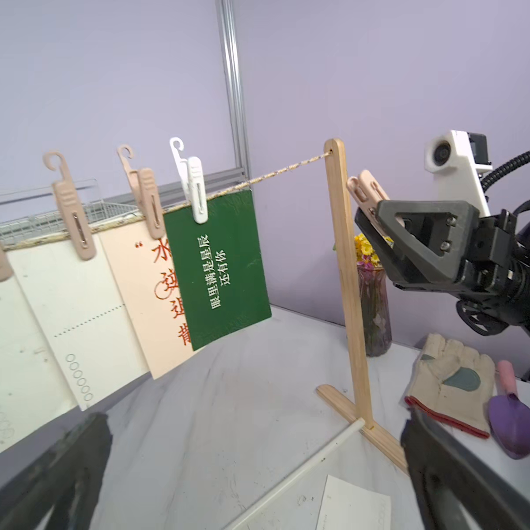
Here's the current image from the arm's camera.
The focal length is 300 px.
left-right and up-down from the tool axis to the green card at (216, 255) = 0.047m to the left and 0.047m down.
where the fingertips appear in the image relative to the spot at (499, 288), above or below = Below.
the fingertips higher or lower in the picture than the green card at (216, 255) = Lower.
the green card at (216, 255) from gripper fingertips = 0.227m.
